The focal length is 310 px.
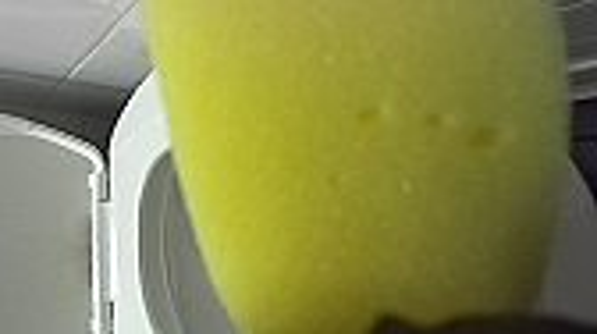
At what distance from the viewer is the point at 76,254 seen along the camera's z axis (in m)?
0.411

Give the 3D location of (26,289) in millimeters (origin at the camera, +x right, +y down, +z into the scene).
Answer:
(-325, 148, 380)

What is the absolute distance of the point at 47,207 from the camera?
0.409 metres

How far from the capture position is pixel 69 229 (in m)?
0.415

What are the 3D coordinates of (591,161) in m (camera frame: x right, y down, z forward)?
(0.395, -0.011, 0.403)

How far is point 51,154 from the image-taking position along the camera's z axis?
1.382 feet

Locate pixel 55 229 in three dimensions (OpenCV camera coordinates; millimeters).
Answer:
(-310, 79, 407)

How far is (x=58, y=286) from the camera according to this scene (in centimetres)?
39.6

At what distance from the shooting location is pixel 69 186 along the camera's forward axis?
425 mm

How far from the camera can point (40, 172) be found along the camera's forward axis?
0.412 m

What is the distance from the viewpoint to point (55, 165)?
42.2 cm

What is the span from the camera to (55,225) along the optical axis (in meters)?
0.408
